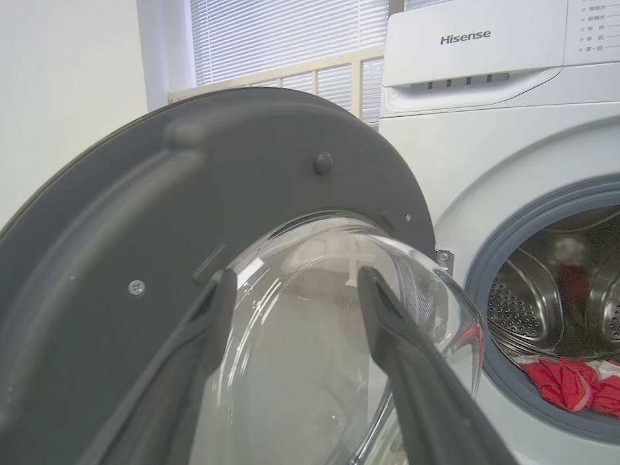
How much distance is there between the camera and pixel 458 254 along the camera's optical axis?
0.419 metres

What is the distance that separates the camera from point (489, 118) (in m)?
0.355

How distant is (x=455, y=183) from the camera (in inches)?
15.36

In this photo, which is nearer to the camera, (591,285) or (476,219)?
(476,219)

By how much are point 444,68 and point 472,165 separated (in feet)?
0.391

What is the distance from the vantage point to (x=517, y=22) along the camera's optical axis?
32.7cm

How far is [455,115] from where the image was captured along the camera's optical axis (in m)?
0.370

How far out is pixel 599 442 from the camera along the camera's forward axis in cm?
38.6

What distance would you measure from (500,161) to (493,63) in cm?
10.8

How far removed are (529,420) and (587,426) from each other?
6.4cm

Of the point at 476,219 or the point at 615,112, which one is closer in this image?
the point at 615,112

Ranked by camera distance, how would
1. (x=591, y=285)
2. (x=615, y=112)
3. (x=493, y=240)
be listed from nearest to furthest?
(x=615, y=112) < (x=493, y=240) < (x=591, y=285)

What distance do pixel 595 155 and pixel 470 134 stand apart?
0.123 metres

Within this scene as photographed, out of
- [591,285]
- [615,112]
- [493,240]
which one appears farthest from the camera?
[591,285]

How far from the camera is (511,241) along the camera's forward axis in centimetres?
38.5

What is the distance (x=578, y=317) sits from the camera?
0.658 metres

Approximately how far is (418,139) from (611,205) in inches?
8.40

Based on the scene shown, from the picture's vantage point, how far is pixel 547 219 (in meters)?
0.363

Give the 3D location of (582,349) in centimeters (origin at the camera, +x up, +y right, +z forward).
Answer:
(-24.4, 56.7, 65.5)

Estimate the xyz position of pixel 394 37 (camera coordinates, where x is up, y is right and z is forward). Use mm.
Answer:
(248, 108, 390)

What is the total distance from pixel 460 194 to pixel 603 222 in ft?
1.408

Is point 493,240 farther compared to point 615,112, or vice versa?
point 493,240

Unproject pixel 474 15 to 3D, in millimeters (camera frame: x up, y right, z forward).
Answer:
(246, 187, 346)
